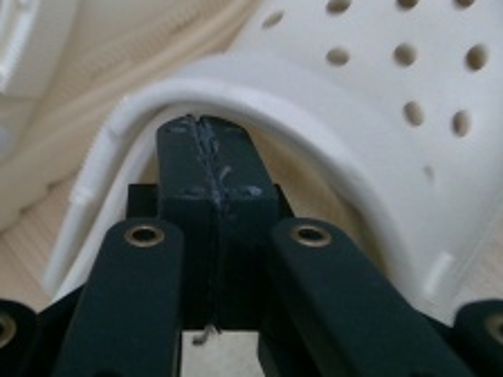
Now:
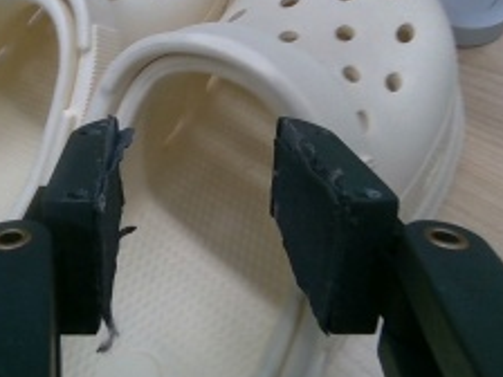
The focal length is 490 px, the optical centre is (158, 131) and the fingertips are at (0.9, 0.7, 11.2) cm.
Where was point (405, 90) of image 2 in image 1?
[473, 135]
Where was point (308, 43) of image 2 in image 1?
[362, 67]
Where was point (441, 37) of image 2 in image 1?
out of view
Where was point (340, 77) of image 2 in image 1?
[401, 119]
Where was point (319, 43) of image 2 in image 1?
[375, 68]
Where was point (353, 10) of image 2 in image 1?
[416, 23]
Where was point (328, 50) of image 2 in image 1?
[386, 78]
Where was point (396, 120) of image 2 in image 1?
[461, 174]
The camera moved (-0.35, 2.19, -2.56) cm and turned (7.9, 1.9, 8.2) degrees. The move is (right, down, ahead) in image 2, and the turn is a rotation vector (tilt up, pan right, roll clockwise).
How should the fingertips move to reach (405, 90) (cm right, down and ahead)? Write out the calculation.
Match in image 1: (473, 135)
Lens distortion: small
Without the rotation = (473, 135) rotated by (-7.9, -1.9, -8.2) degrees = (454, 159)
Parallax in y = 159 - 90 = 69 px
Pixels from centre = 159 - 131 = 28 px
Depth = (focal length * move down - pixels from centre * move ahead) / parallax = (490 * 2.19 - 28 * (-2.56)) / 69 = (1073.1 - (-71.68)) / 69 = 1144.78 / 69 = 16.6 cm
Right of the camera = (x - centre x) * depth / focal length = (405 - 158) * 16.6 / 490 = 8.4 cm
Down from the camera = (y - centre y) * depth / focal length = (90 - 131) * 16.6 / 490 = -1.4 cm
Offset = (right, down, depth) - fingertips = (8.4, -1.4, 16.6) - (0.9, 0.7, 11.2) = (7.5, -2.1, 5.4) cm
Between the fingers? no
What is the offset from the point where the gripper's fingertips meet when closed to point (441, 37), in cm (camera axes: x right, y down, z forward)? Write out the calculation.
Match in image 1: out of view, so can't triangulate
Depth by eye ≈ 17.3 cm
Right of the camera = (x - centre x) * depth / focal length = (441 - 158) * 17.3 / 490 = 10.0 cm
Down from the camera = (y - centre y) * depth / focal length = (37 - 131) * 17.3 / 490 = -3.3 cm
Offset = (right, down, depth) - fingertips = (10.0, -3.3, 17.3) - (0.9, 0.7, 11.2) = (9.1, -4.0, 6.1) cm
Between the fingers? no
